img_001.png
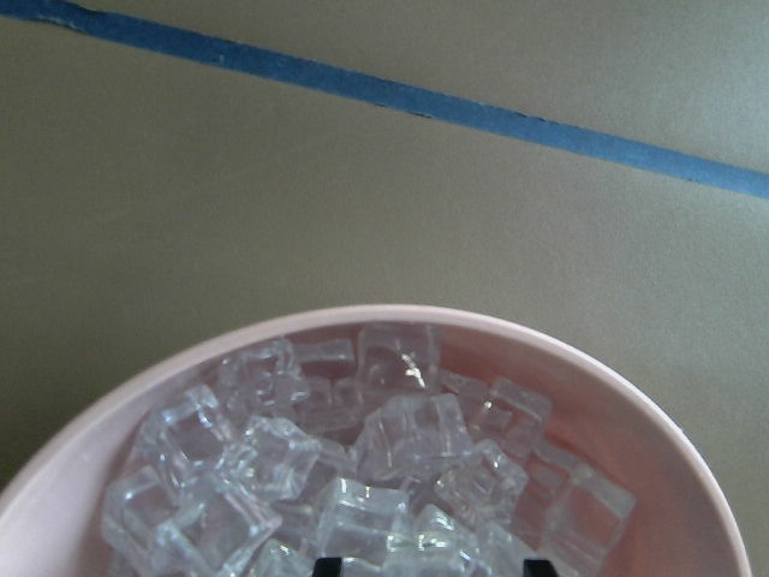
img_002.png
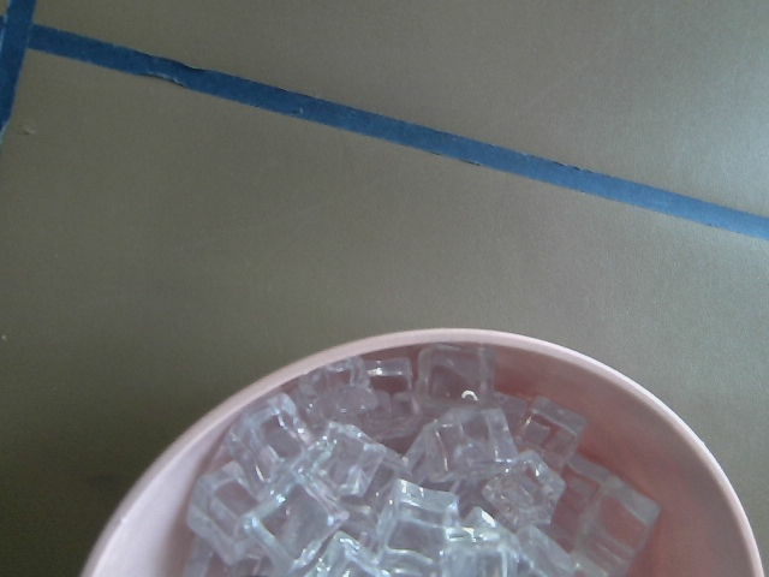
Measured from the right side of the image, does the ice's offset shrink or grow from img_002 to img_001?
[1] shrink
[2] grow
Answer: [2]
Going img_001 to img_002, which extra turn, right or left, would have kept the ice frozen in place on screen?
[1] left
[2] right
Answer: [2]
